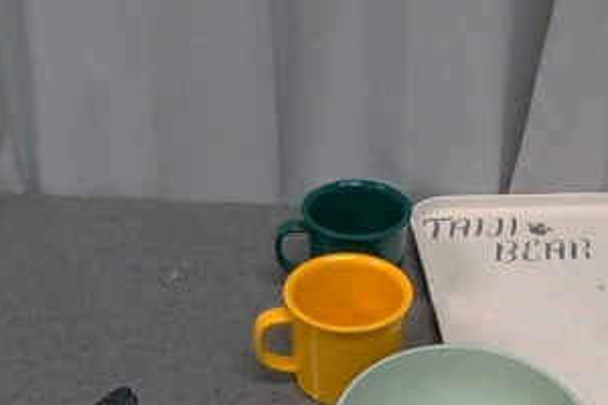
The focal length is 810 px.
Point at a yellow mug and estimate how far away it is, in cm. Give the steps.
Position in the image: (345, 308)
Edge pixels: (296, 377), (384, 259)
Apparent size = sqrt((384 - 296)^2 + (377 - 259)^2) = 147 px
Actual size: about 9.0 cm
Depth = focal length * actual size / apparent size = 810 * 9.0 / 147 = 49.6 cm
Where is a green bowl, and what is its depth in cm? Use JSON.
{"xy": [479, 391], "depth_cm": 45.9}
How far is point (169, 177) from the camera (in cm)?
68.6
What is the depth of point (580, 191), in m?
0.700
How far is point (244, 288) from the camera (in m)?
0.597
